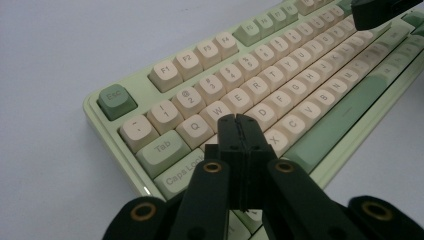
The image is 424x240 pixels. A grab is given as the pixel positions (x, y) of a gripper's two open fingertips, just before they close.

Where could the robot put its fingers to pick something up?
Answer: [[89, 123], [136, 83]]

